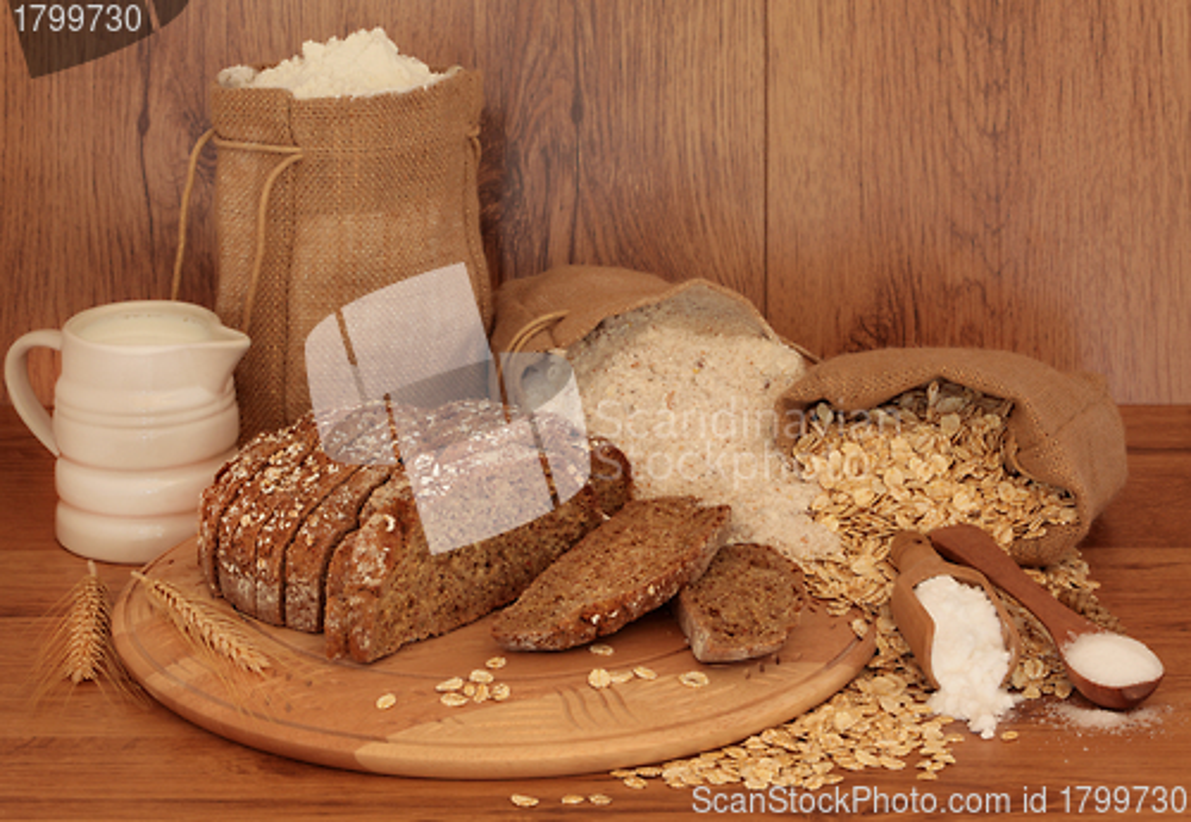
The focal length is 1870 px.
Operator: The dark brown bread slice near (434, 584) from the wooden spoon near (1039, 606), distance? A rough figure will do. Use a full sentence.
Robot: Taking depth into account, the dark brown bread slice near (434, 584) and the wooden spoon near (1039, 606) are 237 millimeters apart.
